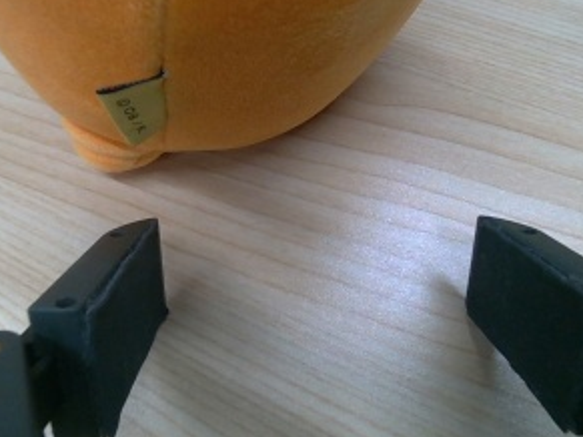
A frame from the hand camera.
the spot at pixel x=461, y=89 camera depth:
15 cm
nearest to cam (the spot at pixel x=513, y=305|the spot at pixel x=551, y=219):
The spot at pixel x=513, y=305
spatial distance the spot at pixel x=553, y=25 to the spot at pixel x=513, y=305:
14 cm
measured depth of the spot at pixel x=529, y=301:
7 cm
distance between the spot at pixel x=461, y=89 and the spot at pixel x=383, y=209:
6 cm
